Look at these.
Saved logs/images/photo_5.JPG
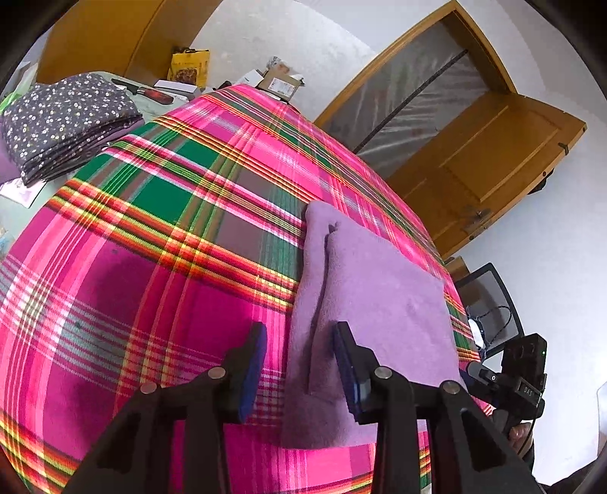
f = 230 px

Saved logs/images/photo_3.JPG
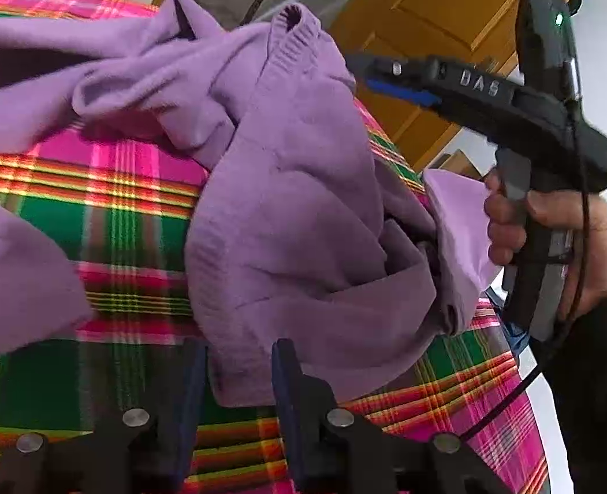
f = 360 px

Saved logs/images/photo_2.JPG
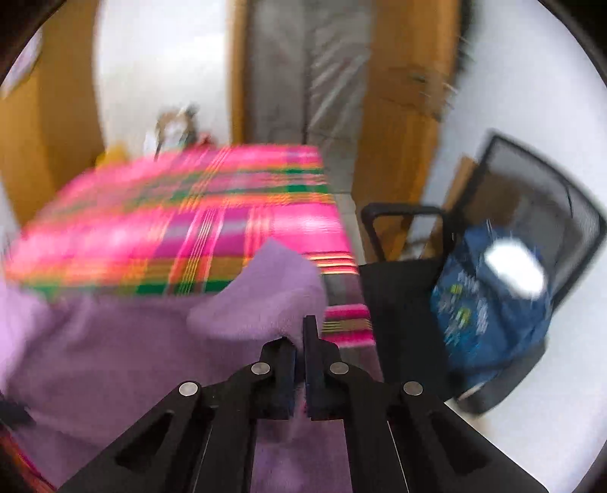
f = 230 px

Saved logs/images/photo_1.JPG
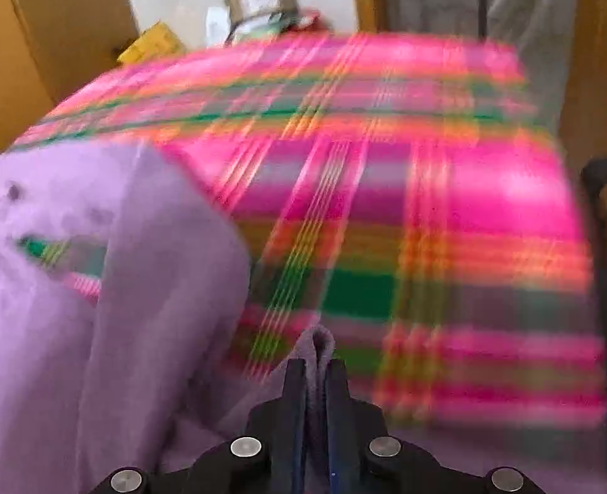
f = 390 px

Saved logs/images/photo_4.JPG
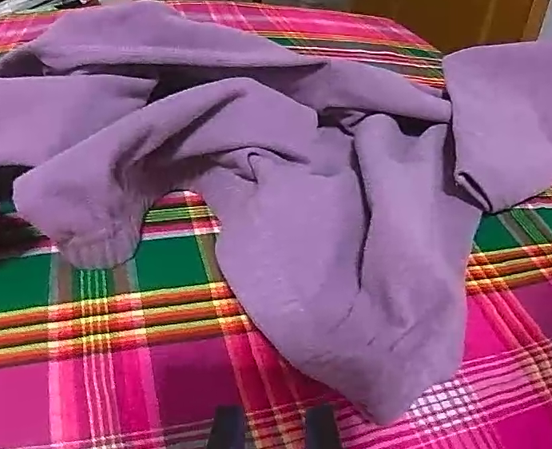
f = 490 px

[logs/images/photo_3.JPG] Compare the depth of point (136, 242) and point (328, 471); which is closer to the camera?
Point (328, 471)
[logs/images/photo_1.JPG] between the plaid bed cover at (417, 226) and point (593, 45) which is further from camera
Point (593, 45)
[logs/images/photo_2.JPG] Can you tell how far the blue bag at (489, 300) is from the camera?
Roughly 35.8 centimeters
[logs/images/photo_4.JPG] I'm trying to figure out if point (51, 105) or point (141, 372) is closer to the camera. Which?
Point (141, 372)
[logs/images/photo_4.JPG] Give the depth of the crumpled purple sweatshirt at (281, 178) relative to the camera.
Roughly 24.1 centimeters
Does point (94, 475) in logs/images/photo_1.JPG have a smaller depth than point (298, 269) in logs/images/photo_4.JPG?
Yes
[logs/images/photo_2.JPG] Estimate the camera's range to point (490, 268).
Roughly 36.2 centimeters
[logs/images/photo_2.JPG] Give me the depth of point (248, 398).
Roughly 6.2 centimeters
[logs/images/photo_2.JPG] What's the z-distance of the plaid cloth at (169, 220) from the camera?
Roughly 27.8 centimeters
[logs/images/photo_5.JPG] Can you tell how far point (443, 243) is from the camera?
Roughly 103.1 centimeters
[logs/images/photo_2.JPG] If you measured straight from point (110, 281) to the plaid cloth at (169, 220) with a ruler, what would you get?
Roughly 11.8 centimeters
